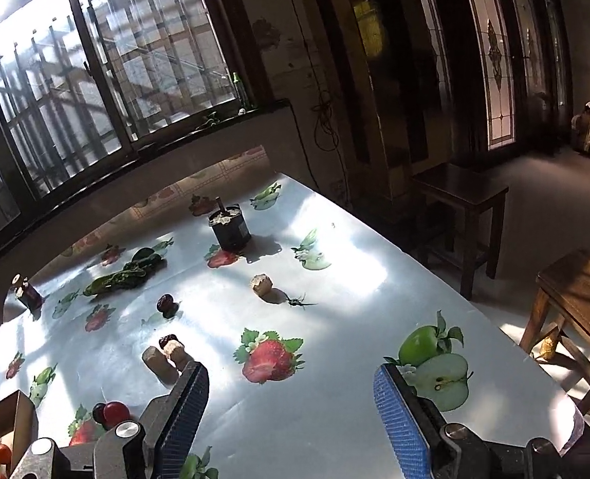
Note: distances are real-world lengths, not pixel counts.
Q1. I want to know how far point (263, 441) is from point (28, 224).
A1. 1.639 m

Q2. I want to know how far point (237, 63) is from point (233, 394).
A2. 1.452 m

Q3. I want to know how far point (427, 309) is from point (372, 169).
A3. 1.287 m

Q4. What distance is point (237, 63) from the camera at?
A4. 1.319 m

Q5. closest to cam between point (372, 169) and point (263, 441)?
A5. point (263, 441)

Q6. How far is point (303, 216) from where the picture was taken?
A6. 0.542 m

Q7. Between point (28, 224) and point (233, 394), which is at greater depth?
A7. point (28, 224)

